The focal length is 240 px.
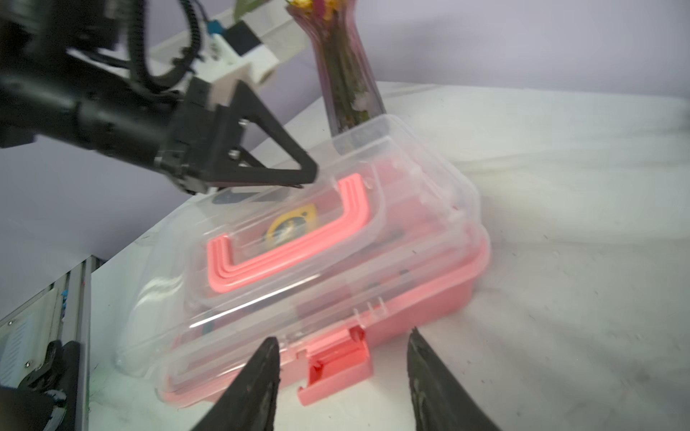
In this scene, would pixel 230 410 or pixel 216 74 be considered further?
pixel 216 74

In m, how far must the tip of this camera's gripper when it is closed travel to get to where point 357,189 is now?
0.11

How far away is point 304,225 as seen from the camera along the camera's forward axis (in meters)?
0.20

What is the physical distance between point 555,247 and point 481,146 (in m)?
0.18

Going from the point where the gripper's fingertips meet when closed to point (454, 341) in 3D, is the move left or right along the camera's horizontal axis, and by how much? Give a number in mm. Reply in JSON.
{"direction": "right", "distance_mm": 99}

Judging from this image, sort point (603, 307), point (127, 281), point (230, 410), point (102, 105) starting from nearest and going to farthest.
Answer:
point (230, 410) → point (102, 105) → point (603, 307) → point (127, 281)

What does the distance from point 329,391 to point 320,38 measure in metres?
0.36

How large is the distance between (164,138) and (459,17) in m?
0.51

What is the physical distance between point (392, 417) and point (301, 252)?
5.70 inches

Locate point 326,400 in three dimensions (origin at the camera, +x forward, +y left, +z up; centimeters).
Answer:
(21.1, 1.2, -15.3)

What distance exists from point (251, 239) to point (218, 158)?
2.71 inches

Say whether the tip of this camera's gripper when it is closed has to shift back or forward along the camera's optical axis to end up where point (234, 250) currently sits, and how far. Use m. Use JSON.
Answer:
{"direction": "forward", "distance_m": 0.097}

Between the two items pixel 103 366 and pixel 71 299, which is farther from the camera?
pixel 71 299

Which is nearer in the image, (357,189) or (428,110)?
(357,189)

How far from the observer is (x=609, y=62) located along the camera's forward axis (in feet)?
1.09

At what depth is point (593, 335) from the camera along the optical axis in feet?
0.61

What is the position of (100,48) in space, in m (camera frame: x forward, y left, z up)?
(0.165, 0.165, 0.105)

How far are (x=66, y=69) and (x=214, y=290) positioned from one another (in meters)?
0.16

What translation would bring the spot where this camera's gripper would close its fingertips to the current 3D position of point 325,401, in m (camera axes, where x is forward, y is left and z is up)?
(0.115, 0.014, -0.103)

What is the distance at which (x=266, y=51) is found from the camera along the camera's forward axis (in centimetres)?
19.4

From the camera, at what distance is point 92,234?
47.6cm

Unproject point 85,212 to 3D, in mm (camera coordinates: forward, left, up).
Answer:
(458, 484, 0)

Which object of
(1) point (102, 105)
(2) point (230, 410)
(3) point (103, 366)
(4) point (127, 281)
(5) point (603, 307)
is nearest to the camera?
(2) point (230, 410)

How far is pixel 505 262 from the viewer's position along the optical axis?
0.798 feet

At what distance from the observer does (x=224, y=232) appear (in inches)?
8.40

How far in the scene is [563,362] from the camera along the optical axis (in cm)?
18.3

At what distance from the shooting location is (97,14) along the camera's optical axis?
0.16 meters
